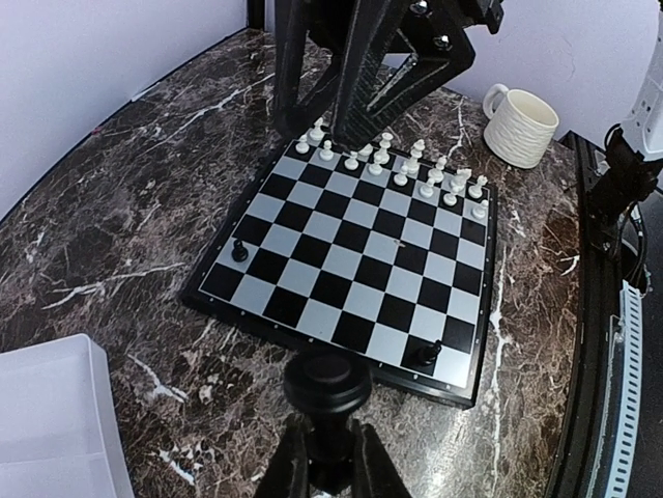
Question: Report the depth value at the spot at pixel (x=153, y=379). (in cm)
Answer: 27.5 centimetres.

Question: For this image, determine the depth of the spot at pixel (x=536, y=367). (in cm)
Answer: 30.9 centimetres.

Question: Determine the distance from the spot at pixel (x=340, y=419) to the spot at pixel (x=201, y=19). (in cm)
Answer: 72.9 centimetres.

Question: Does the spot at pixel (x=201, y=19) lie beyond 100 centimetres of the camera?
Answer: No.

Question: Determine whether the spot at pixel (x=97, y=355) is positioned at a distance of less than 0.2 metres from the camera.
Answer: No.

